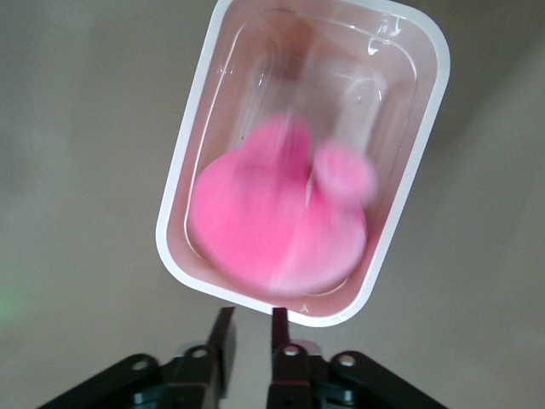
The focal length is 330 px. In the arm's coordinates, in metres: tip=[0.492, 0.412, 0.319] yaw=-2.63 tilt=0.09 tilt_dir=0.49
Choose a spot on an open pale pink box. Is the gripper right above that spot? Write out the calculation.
Open pale pink box: pixel (429, 127)
Going straight down, the gripper lands at: (284, 222)
Gap right in the picture ≈ 0.146 m
Gap up in the picture ≈ 0.114 m
Picture right, in the arm's axes = (cos(yaw), sin(yaw)) = (cos(-2.63), sin(-2.63)) = (-0.872, -0.490)
Picture up, in the arm's axes = (-sin(yaw), cos(yaw)) = (0.490, -0.872)
Move = gap right · picture right + gap up · picture up = 0.146 · (-0.872, -0.490) + 0.114 · (0.490, -0.872) = (-0.071, -0.171) m
Target = tip + move = (0.492, 0.412) + (-0.071, -0.171) = (0.421, 0.241) m
Length of the move = √((-0.071)² + (-0.171)²) = 0.185 m
Lined up (within 0.02 m)? 0.185 ≥ 0.02, so no
